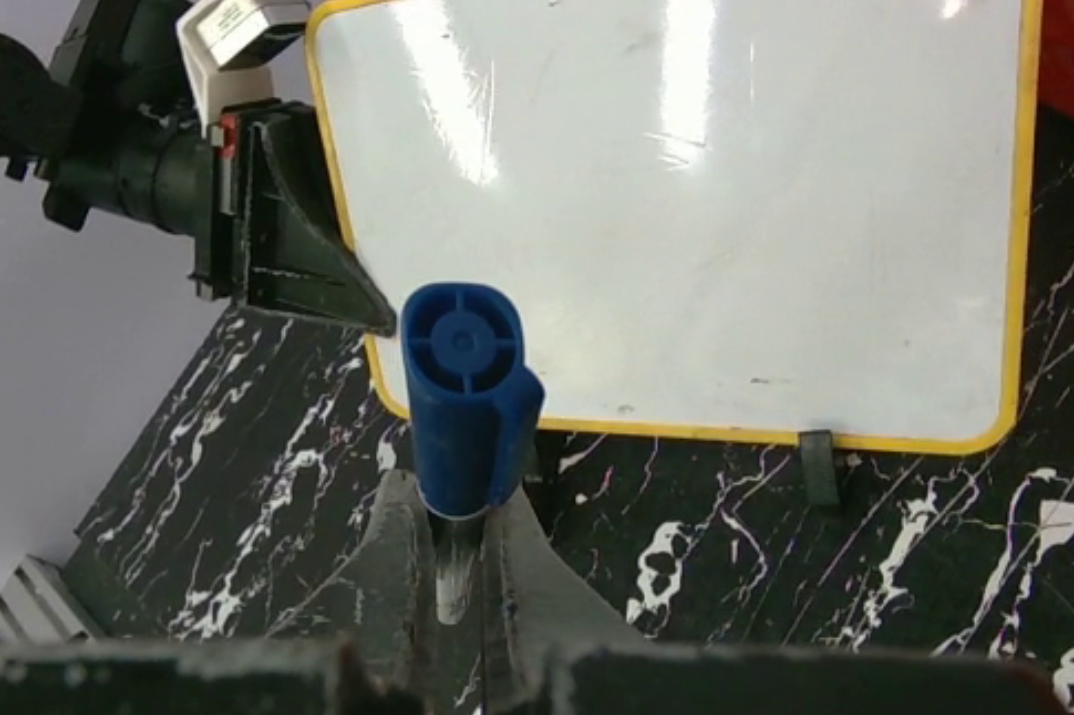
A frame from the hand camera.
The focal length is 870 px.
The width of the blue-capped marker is 1.5 centimetres.
